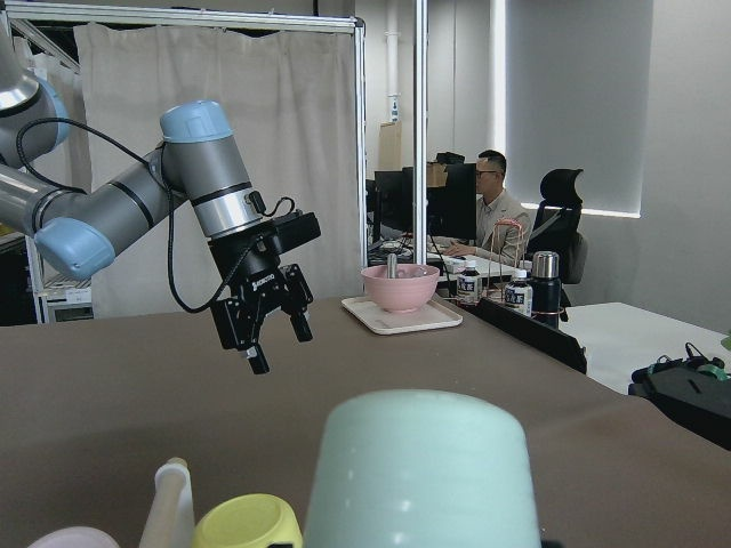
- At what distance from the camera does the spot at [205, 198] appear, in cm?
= 59.0
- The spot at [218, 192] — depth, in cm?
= 58.9
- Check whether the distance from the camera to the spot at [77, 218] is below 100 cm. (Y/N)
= Y.
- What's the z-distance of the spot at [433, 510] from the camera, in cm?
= 11.3
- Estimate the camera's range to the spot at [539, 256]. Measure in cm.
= 123.1
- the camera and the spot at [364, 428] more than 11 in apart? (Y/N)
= N.
